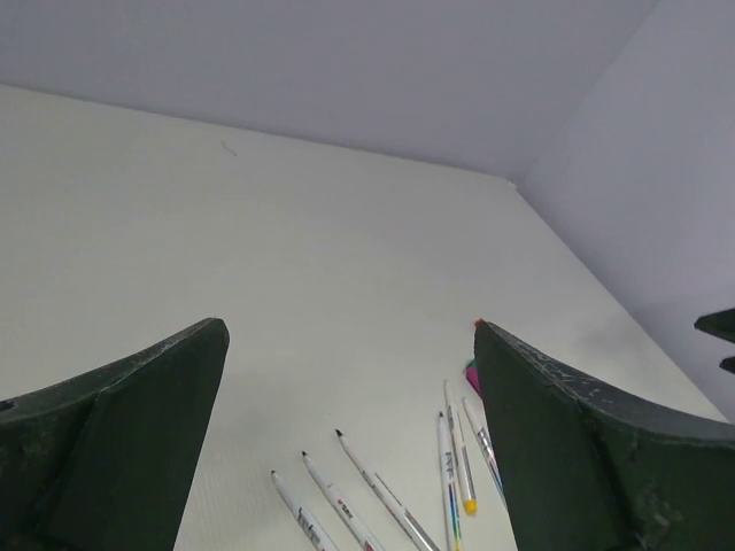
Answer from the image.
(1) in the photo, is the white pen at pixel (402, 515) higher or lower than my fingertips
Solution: lower
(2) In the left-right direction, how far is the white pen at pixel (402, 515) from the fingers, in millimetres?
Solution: 26 mm to the right
